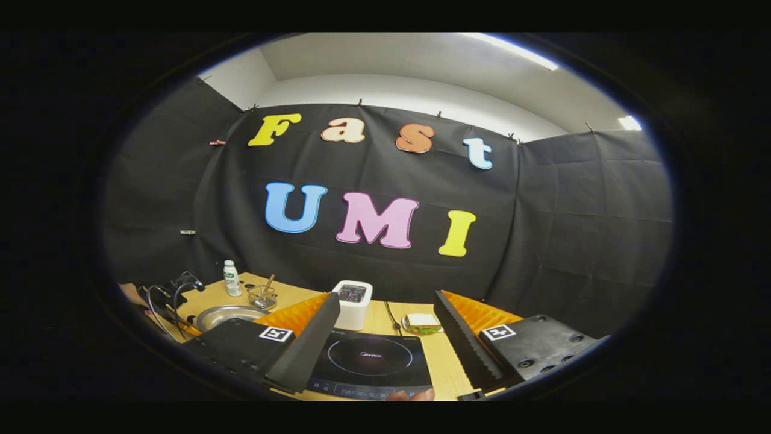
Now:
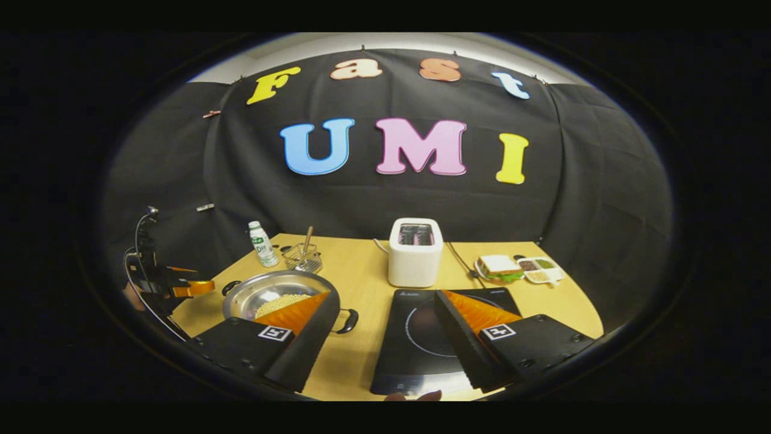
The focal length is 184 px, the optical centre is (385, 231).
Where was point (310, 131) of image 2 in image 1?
[290, 191]
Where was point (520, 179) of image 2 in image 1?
[462, 252]
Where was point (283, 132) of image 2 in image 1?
[268, 187]
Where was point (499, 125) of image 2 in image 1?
[450, 202]
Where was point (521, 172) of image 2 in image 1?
[463, 245]
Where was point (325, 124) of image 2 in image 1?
[303, 188]
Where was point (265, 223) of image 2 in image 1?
[236, 262]
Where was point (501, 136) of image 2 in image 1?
[450, 213]
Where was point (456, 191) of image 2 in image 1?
[400, 262]
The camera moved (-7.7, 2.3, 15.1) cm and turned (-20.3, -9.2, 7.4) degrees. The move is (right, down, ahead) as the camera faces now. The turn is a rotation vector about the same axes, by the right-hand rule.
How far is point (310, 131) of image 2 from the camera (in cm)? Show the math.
Same point in image 1: (290, 191)
Lens distortion: too large to triangulate
Estimated depth ≈ 58.2 cm
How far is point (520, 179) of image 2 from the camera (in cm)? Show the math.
Same point in image 1: (462, 252)
Lens distortion: too large to triangulate
Estimated depth ≈ 58.9 cm
